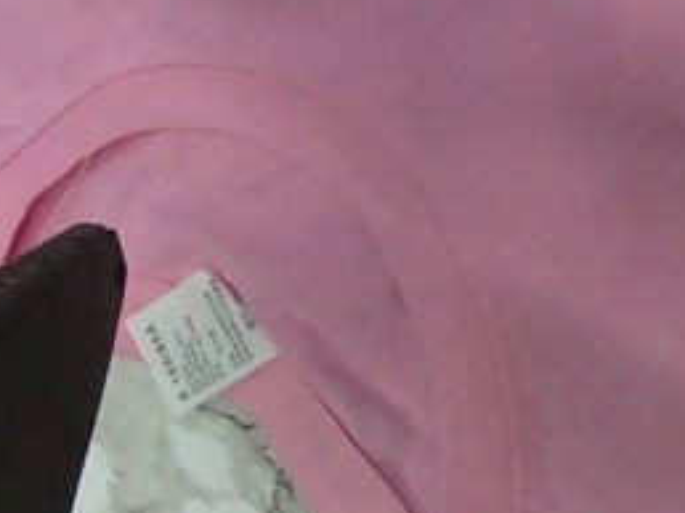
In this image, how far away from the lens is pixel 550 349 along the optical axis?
0.241 meters

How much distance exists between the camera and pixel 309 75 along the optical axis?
26.6cm

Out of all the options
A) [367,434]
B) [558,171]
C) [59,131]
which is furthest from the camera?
[59,131]

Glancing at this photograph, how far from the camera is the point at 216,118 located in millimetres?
281

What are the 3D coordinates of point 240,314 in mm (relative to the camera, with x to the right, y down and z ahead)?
(-26, 15, 283)

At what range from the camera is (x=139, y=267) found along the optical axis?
300mm

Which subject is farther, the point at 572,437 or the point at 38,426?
the point at 572,437

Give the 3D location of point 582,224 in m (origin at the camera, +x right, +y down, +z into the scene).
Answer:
(0.055, -0.007, 0.234)

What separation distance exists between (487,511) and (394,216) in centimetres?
7.2

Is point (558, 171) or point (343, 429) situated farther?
point (343, 429)

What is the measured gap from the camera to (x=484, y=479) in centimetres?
25.1

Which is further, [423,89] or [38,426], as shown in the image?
[423,89]

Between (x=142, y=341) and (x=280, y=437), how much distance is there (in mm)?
50

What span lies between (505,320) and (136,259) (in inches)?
4.37

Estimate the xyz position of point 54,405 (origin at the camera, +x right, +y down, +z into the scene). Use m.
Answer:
(-0.034, 0.017, 0.132)

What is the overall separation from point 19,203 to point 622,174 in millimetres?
178

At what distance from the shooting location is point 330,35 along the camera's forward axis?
261 millimetres

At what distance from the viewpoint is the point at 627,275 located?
0.230 metres

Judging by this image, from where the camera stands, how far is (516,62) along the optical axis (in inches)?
9.34

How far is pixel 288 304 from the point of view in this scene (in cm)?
27.6

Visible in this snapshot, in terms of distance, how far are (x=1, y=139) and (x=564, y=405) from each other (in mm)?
184

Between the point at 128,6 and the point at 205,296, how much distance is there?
0.273ft

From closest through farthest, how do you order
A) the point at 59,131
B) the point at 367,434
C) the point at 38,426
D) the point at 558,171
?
the point at 38,426
the point at 558,171
the point at 367,434
the point at 59,131
